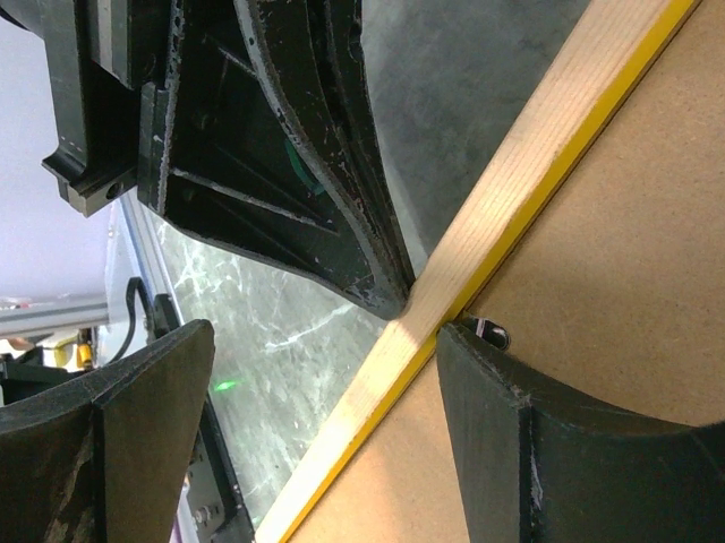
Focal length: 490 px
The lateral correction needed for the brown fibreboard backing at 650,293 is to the right.
